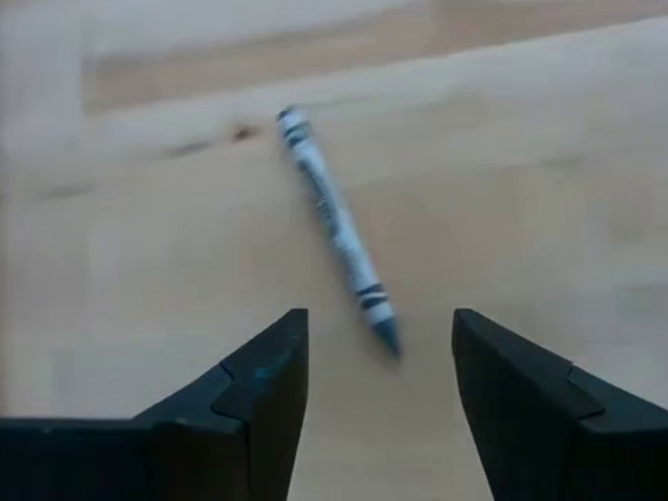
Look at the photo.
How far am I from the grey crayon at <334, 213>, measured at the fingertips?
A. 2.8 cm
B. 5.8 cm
B.

